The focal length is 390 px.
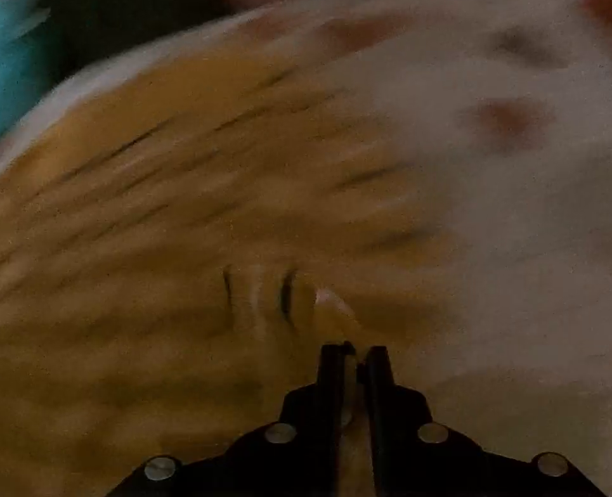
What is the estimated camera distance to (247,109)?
0.968 feet

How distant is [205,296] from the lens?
21.6 cm

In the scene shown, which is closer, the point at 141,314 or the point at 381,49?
the point at 141,314

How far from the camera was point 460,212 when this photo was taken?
22.1 centimetres

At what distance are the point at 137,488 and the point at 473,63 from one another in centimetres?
35.1

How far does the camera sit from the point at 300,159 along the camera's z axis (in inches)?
10.39

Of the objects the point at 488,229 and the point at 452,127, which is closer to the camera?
the point at 488,229

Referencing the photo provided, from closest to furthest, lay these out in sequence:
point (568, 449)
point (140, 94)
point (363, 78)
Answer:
point (568, 449) → point (363, 78) → point (140, 94)

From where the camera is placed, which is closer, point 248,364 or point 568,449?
point 568,449

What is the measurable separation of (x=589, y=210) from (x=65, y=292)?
0.356 metres

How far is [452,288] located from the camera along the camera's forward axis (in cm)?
19.7

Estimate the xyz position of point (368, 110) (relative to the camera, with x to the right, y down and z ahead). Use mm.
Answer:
(46, -104, 280)

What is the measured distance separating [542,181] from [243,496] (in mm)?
241

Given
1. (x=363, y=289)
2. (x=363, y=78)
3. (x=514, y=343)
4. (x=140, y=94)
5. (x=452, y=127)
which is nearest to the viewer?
(x=514, y=343)

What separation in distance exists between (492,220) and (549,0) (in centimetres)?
33.5

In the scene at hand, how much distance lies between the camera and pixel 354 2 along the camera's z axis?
0.384 m

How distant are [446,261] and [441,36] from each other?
0.237 m

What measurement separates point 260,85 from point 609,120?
0.292 meters

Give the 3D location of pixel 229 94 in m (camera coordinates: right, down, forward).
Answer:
(-0.067, -0.130, 0.310)

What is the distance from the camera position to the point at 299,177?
0.838 ft

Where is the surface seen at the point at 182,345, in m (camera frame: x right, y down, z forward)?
(-0.069, 0.053, 0.204)

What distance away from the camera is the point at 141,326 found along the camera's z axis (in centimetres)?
21.2

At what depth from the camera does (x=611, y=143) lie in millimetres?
215
